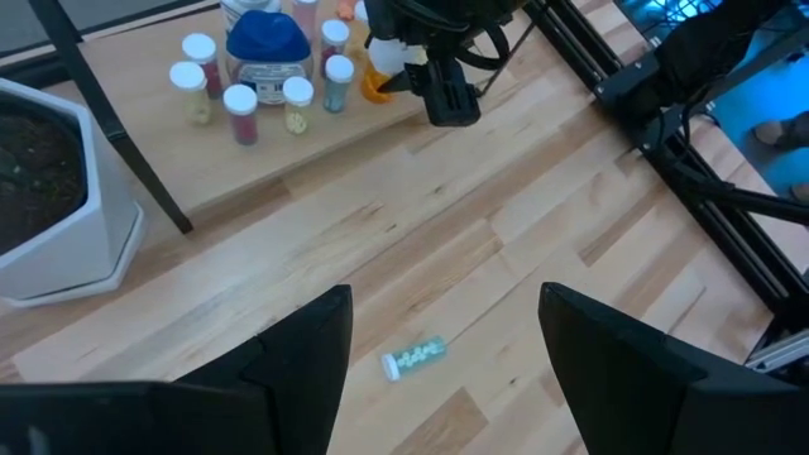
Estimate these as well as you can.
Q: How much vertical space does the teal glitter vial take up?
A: As it sits, the teal glitter vial is 2.2 cm tall.
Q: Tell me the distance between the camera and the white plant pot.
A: The white plant pot lies at roughly 30.1 cm from the camera.
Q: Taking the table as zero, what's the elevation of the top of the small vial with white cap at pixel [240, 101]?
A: The top of the small vial with white cap at pixel [240, 101] is 10.9 cm above the table.
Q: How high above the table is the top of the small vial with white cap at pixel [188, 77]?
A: The top of the small vial with white cap at pixel [188, 77] is 11.0 cm above the table.
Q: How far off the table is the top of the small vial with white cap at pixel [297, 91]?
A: Measured up from the table, the highest point of the small vial with white cap at pixel [297, 91] is at 10.9 cm.
